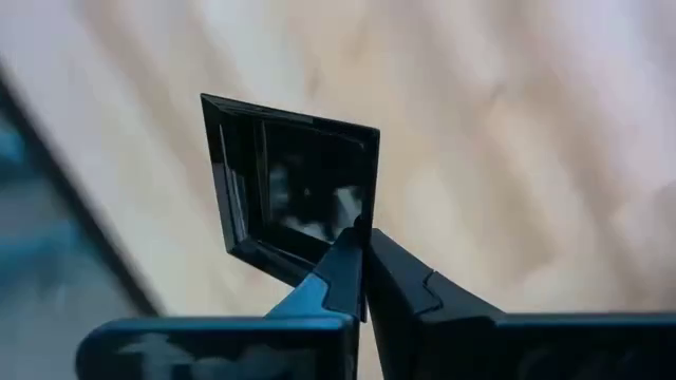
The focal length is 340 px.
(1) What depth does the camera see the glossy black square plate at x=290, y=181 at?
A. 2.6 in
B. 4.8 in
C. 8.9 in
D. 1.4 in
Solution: B
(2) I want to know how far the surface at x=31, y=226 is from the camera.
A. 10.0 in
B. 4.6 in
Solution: A
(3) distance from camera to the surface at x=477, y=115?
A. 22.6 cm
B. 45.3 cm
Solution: A
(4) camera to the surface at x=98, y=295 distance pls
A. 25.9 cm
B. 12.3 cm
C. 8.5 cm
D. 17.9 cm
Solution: A
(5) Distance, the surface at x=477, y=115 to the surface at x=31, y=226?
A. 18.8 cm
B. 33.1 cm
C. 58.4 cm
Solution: B
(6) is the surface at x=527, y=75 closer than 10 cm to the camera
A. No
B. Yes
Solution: A
